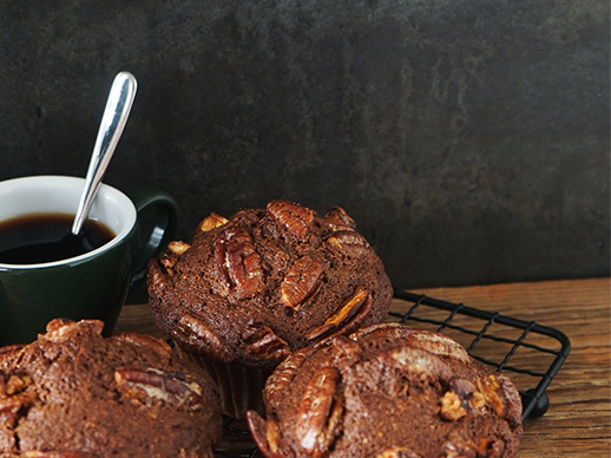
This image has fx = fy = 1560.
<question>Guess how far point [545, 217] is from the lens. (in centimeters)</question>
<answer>Point [545, 217] sits about 66.9 cm away.</answer>
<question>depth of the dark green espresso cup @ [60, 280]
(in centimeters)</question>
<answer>54.8 cm or so.</answer>
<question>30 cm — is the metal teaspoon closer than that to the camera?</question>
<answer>no</answer>
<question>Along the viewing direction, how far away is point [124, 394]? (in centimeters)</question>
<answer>Somewhere near 49.1 cm.</answer>
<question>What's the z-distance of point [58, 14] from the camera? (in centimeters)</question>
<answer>Roughly 59.6 cm from the viewpoint.</answer>
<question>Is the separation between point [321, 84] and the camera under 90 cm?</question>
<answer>yes</answer>
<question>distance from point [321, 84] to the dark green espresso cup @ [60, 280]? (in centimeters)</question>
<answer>Around 14.8 cm.</answer>
